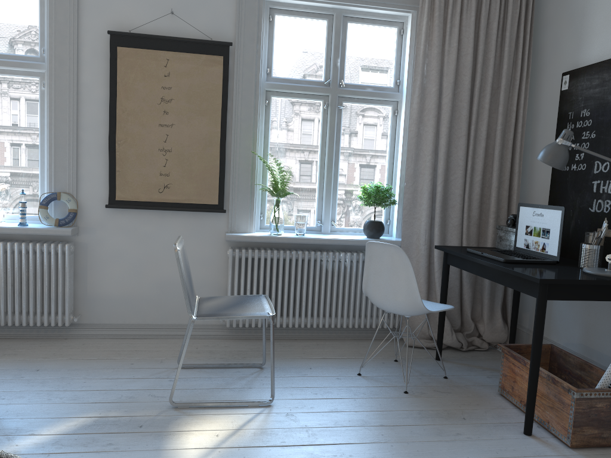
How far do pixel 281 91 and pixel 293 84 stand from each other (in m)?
0.09

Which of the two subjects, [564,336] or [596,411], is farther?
[564,336]

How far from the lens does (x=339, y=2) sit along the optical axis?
3620 millimetres

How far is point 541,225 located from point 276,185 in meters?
1.68

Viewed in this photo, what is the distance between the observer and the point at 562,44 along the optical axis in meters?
3.47

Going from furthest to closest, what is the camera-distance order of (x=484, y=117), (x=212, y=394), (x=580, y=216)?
(x=484, y=117) → (x=580, y=216) → (x=212, y=394)

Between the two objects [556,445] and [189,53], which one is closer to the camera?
[556,445]

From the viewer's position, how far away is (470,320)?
146 inches

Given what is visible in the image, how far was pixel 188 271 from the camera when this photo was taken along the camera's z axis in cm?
284

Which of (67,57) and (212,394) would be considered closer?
(212,394)

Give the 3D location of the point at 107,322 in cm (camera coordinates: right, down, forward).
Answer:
(-136, 58, 363)

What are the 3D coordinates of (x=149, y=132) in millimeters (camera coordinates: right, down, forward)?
(-1030, -704, 3493)

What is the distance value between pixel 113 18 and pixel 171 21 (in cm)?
36

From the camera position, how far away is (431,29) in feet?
11.7

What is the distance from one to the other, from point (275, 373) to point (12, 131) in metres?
2.35

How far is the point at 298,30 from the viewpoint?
3732 mm

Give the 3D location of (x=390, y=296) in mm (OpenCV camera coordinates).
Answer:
(474, 323, 2947)

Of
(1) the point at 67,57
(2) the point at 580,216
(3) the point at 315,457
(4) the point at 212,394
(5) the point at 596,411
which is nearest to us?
(3) the point at 315,457

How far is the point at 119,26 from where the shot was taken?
343cm

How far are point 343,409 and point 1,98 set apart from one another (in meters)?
2.94

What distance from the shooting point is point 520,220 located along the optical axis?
322 cm

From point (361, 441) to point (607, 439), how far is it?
1.12 metres

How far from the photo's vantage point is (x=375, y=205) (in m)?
3.67
